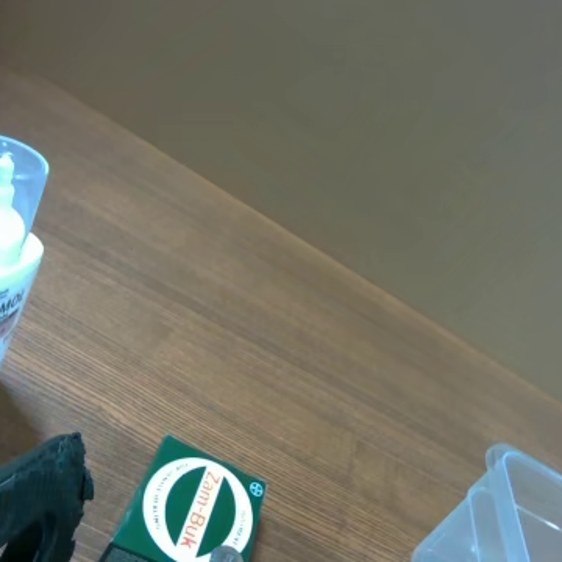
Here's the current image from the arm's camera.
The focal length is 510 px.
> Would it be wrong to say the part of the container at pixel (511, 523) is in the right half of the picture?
no
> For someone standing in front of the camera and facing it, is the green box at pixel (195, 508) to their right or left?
right
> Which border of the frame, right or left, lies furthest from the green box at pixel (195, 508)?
right
